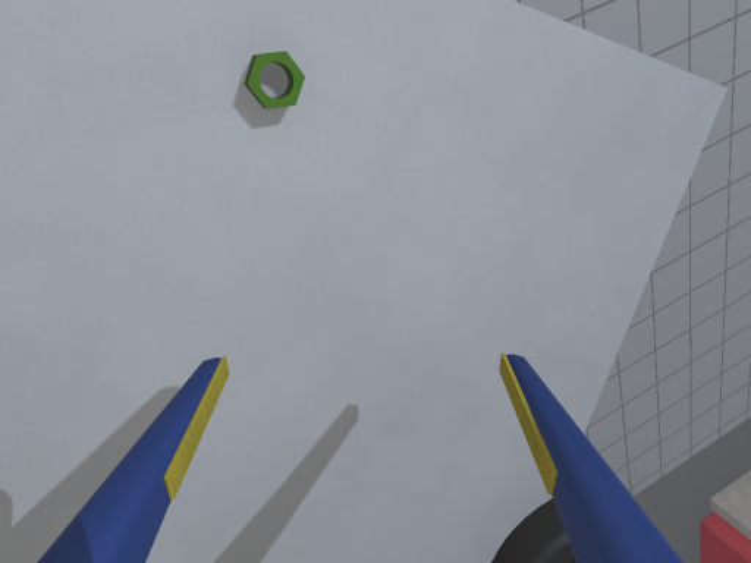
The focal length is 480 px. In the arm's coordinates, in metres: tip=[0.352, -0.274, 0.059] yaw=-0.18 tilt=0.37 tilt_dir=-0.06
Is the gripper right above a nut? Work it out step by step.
Nut: at (289, 71)
Where the gripper would land: (322, 302)
Error right in the picture: about -0.006 m
Error up in the picture: about 0.069 m
Picture right, in the arm's axes = (cos(yaw), sin(yaw)) = (cos(-0.18), sin(-0.18)) = (0.984, -0.179)
Picture up, in the arm's axes = (-sin(yaw), cos(yaw)) = (0.179, 0.984)
Move = error right * picture right + error up * picture up = -0.006 * (0.984, -0.179) + 0.069 * (0.179, 0.984) = (0.006, 0.069) m
Goal = tip + move = (0.352, -0.274) + (0.006, 0.069) = (0.358, -0.205) m
Distance to move = sqrt(0.006^2 + 0.069^2) = 0.069 m
Lined up (within 0.02 m)? 0.069 >= 0.02, so no
